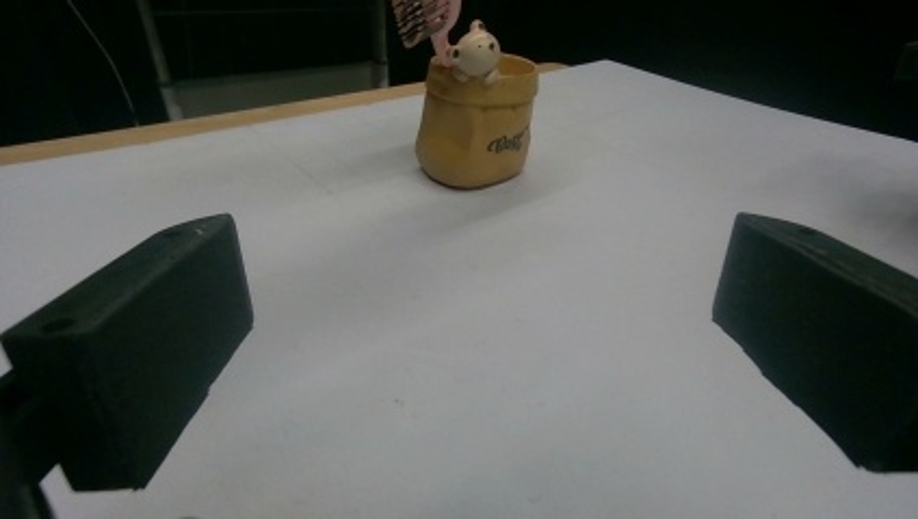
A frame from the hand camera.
Question: Give me the depth of the small tan pouch-shaped holder. Use cm.
Answer: Maybe 30.7 cm.

Question: How much is the width of the small tan pouch-shaped holder, in cm?
Answer: Approximately 7.6 cm.

